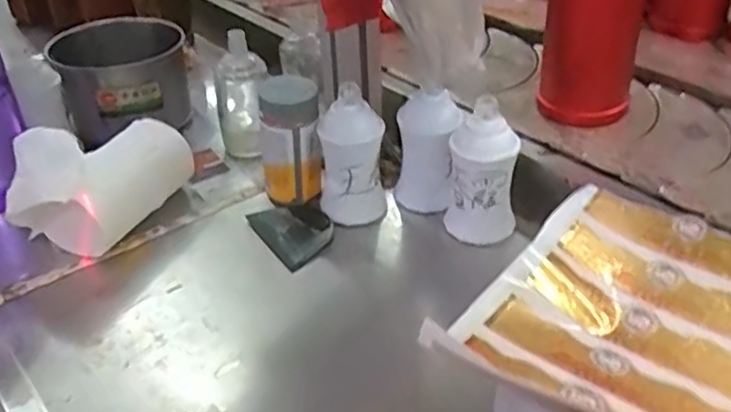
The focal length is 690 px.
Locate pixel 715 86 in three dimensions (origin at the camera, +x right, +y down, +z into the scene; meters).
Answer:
(0.369, -0.127, 0.727)

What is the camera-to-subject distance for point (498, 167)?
546mm

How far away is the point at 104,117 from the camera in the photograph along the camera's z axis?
70.2cm

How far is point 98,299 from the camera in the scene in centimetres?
55.1

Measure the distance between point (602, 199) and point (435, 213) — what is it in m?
0.159

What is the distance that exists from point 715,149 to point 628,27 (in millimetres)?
138

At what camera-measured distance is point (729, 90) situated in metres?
0.713

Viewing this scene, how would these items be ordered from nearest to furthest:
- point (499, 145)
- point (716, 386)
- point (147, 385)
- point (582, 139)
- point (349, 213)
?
point (716, 386) < point (147, 385) < point (499, 145) < point (349, 213) < point (582, 139)

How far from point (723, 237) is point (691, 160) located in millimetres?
169

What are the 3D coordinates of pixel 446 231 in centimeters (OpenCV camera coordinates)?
(7.1, 2.3, 60.9)

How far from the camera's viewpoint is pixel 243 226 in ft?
1.989

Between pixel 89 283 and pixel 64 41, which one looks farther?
pixel 64 41

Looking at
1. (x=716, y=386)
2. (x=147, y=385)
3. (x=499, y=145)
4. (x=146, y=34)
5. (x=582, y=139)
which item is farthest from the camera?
(x=146, y=34)

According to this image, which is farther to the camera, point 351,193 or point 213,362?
point 351,193

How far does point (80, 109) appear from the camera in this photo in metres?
0.695

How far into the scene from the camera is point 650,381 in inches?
15.25

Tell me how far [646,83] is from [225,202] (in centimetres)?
45.1

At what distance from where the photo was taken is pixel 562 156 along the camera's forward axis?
619mm

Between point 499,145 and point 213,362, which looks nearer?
point 213,362

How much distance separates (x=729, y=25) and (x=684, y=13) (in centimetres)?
5.7

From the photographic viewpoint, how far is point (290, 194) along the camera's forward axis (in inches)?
24.34

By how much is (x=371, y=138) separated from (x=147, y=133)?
20.2 centimetres

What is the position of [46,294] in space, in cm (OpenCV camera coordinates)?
(-25.3, 7.0, 54.6)
